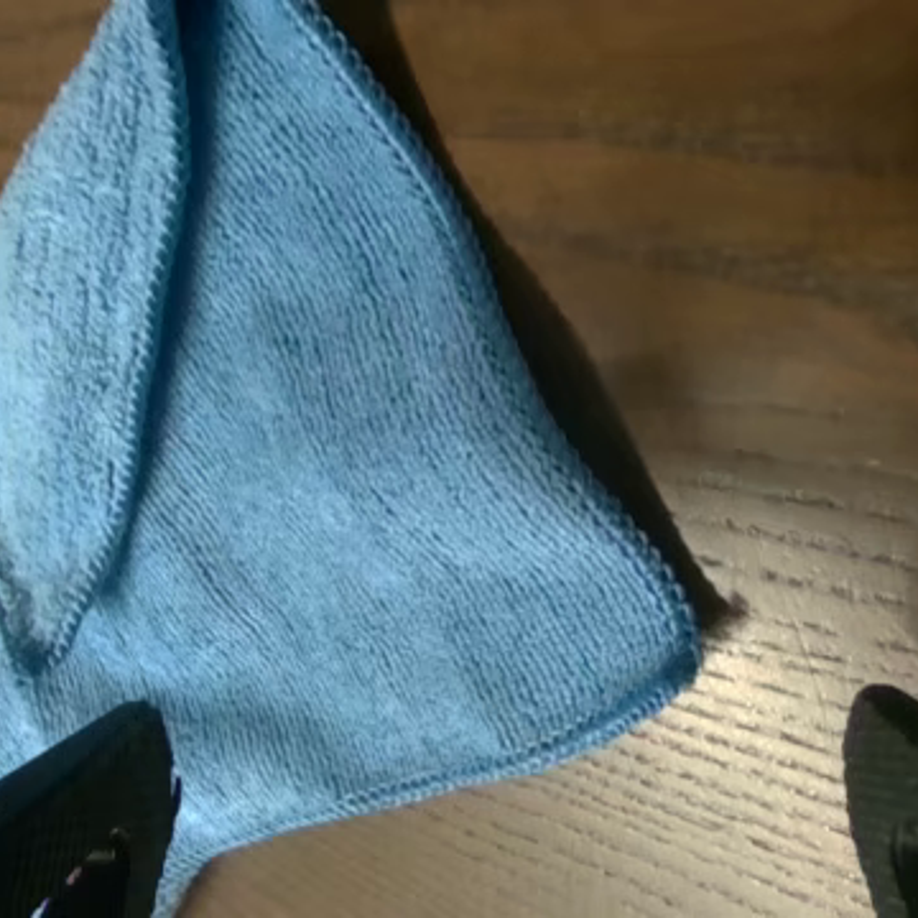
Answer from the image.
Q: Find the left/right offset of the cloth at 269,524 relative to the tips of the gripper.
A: 4.4cm left
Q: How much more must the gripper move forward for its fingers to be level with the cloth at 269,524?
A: 7.0cm
